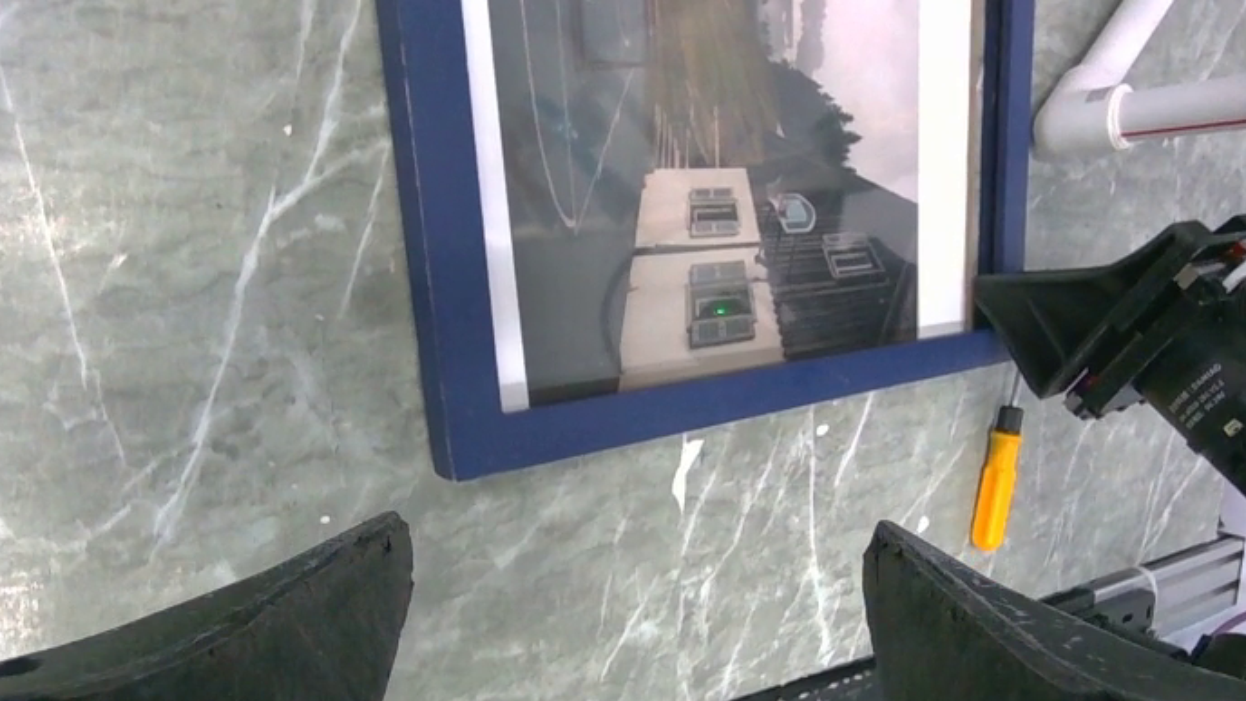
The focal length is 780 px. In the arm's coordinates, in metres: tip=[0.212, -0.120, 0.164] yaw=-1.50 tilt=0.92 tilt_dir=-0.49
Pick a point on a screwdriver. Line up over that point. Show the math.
Screwdriver: at (998, 475)
Going straight down, the gripper lands at: (398, 434)
Gap right in the image ≈ 0.347 m
Gap up in the image ≈ -0.047 m
Image right, in the arm's axes = (cos(yaw), sin(yaw)) = (cos(-1.50), sin(-1.50)) = (0.071, -0.997)
Image up, in the arm's axes = (-sin(yaw), cos(yaw)) = (0.997, 0.071)
Move = gap right × image right + gap up × image up = 0.347 × (0.071, -0.997) + (-0.047) × (0.997, 0.071) = (-0.022, -0.349) m
Goal = tip + move = (0.212, -0.120) + (-0.022, -0.349) = (0.190, -0.469) m
Length of the move = √((-0.022)² + (-0.349)²) = 0.350 m
Lined up before the move (within 0.02 m)? 0.350 ≥ 0.02, so no
